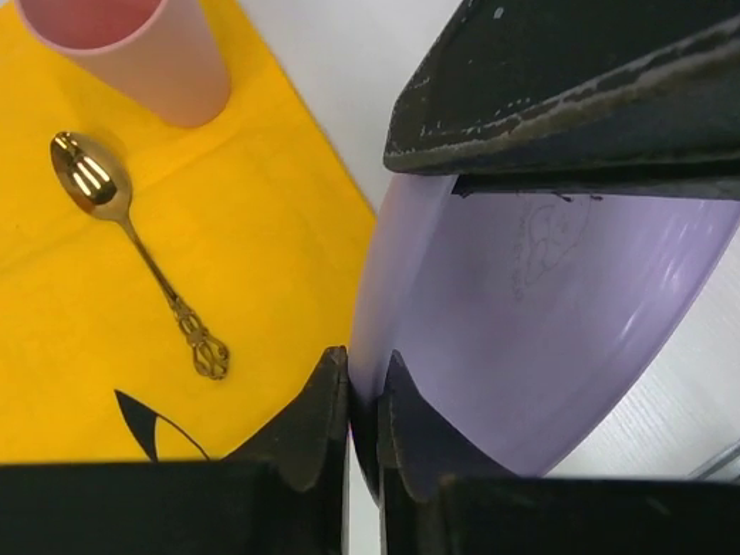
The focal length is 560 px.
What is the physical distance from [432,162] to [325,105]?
0.33 m

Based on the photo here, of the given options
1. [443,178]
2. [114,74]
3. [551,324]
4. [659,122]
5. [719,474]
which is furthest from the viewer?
[719,474]

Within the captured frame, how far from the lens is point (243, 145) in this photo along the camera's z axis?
39.7cm

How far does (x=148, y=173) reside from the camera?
0.40m

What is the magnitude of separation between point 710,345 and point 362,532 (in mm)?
336

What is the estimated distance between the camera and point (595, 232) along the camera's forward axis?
0.19 metres

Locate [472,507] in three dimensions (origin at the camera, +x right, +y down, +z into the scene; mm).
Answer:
(6, 14, 32)

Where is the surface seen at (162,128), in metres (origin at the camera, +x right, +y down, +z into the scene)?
(-0.151, -0.109, 0.404)

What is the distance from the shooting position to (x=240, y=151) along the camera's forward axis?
0.40 metres

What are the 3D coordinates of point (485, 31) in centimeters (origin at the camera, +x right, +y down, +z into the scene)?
(1.6, -3.5, 7.9)

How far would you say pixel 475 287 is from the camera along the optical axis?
0.16 meters

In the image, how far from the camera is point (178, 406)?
37.6 centimetres

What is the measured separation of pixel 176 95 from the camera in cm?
35.0

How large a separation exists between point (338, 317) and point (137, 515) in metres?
0.34

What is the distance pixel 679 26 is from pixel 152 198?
391mm

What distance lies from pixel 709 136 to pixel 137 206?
397mm

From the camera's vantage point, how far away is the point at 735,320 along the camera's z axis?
1.170 feet

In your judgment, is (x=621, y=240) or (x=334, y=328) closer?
(x=621, y=240)

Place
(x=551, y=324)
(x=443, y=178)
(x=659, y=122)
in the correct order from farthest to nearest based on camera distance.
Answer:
(x=551, y=324)
(x=443, y=178)
(x=659, y=122)

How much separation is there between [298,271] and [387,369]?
0.896 ft

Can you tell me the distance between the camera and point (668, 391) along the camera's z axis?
1.162 ft

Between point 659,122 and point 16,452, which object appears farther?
point 16,452

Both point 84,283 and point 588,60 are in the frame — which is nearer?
point 588,60
